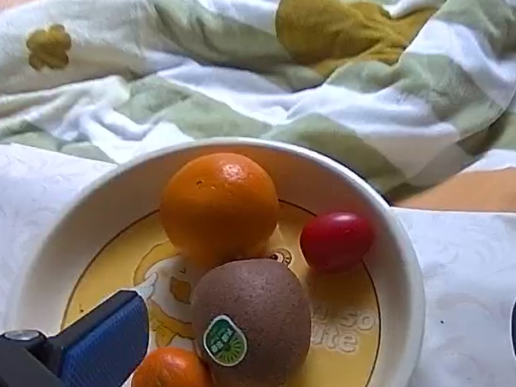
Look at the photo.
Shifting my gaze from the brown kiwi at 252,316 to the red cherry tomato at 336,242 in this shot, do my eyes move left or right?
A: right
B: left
A
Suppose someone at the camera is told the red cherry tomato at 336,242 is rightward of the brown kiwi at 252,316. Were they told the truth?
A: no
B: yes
B
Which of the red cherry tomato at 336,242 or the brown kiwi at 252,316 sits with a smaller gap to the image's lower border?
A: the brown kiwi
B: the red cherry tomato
A
